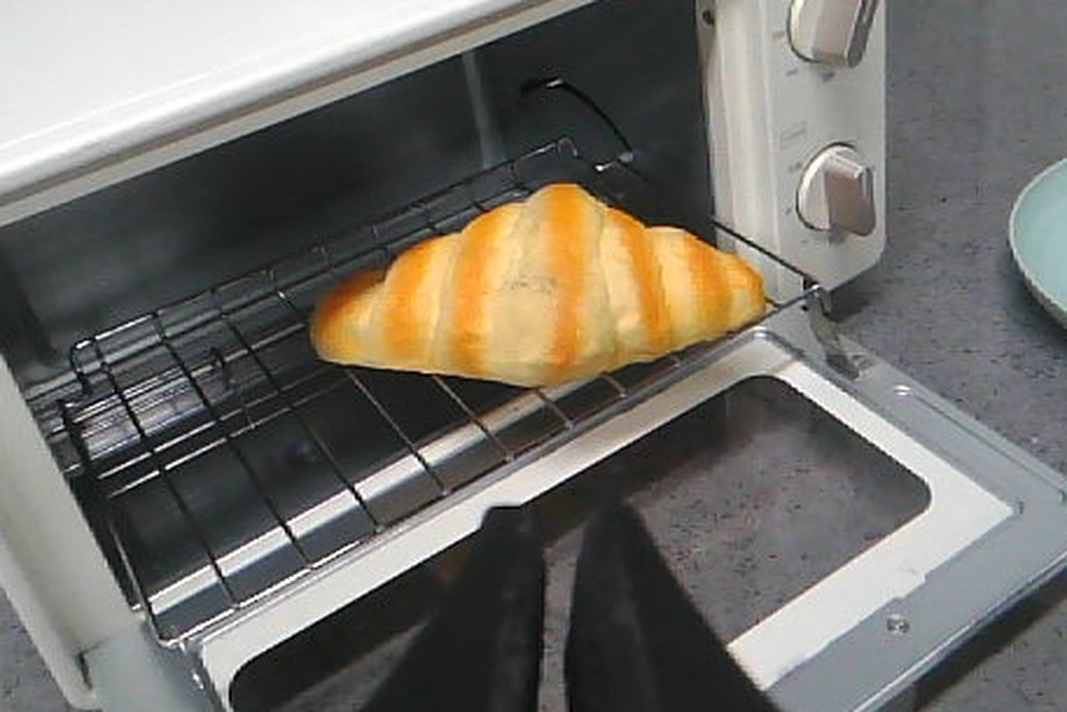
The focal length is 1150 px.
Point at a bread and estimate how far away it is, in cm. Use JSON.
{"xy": [538, 288], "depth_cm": 37.0}
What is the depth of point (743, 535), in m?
0.421
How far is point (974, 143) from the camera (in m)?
0.637
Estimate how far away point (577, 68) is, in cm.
50.9
